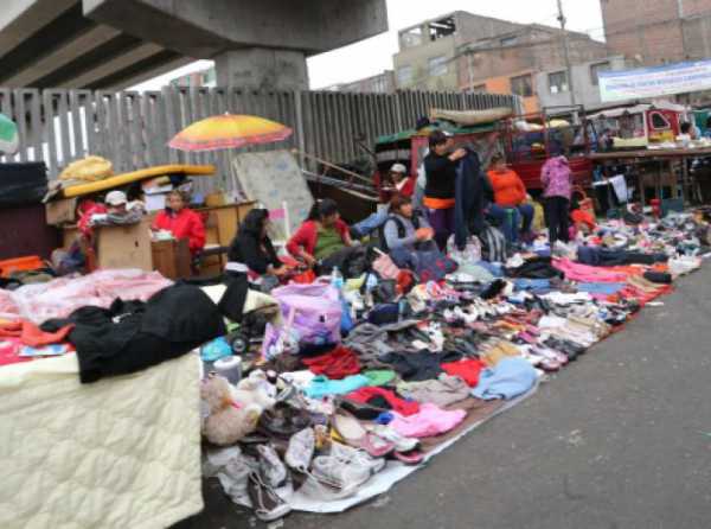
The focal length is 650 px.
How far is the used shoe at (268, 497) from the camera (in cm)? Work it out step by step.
Edges: (248, 473), (287, 514)
Physical size across the line of sight ≈ 28.2 cm
Apparent size = √((287 − 248)² + (514 − 473)²) = 57 px
Depth = focal length × physical size ÷ apparent size = 650 × 28.2 ÷ 57 = 321.6 cm
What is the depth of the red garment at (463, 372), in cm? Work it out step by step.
Edges: (442, 364), (478, 383)
Physical size across the line of sight ≈ 31.2 cm
Apparent size = √((478 − 442)² + (383 − 364)²) = 41 px
Depth = focal length × physical size ÷ apparent size = 650 × 31.2 ÷ 41 = 494.6 cm
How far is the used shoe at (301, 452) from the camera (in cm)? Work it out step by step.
Edges: (308, 427), (295, 470)
Physical size across the line of sight ≈ 24.6 cm
Apparent size = √((308 − 295)² + (470 − 427)²) = 45 px
Depth = focal length × physical size ÷ apparent size = 650 × 24.6 ÷ 45 = 355.3 cm
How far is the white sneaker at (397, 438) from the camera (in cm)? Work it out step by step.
Edges: (370, 427), (417, 448)
Physical size across the line of sight ≈ 29.8 cm
Apparent size = √((417 − 370)² + (448 − 427)²) = 51 px
Depth = focal length × physical size ÷ apparent size = 650 × 29.8 ÷ 51 = 379.8 cm
